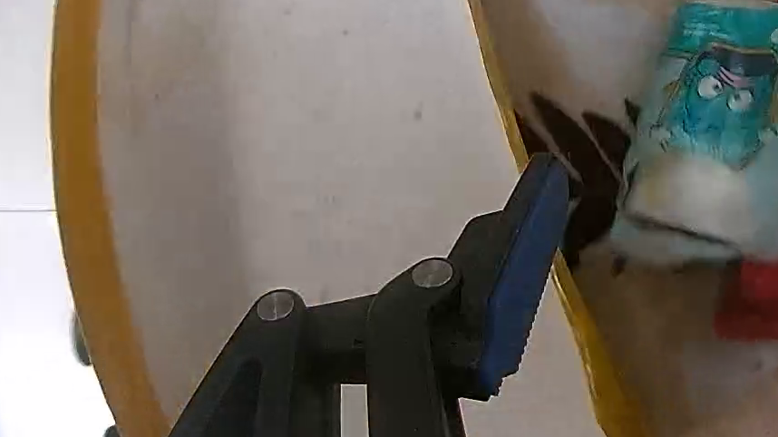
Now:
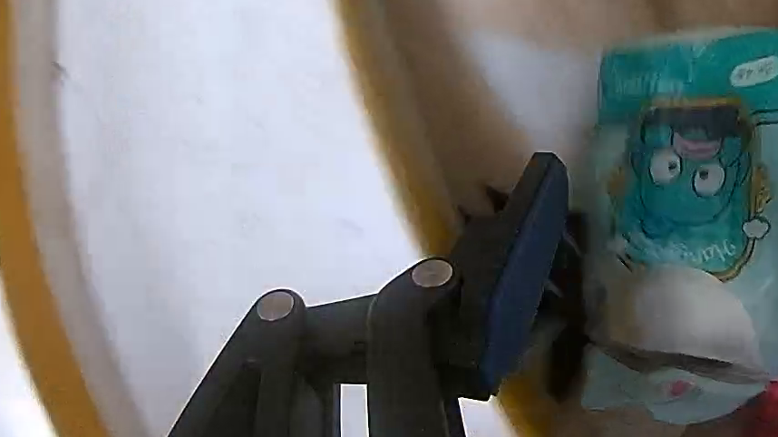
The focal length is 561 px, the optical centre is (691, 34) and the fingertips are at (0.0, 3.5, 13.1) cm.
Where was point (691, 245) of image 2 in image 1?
[717, 142]
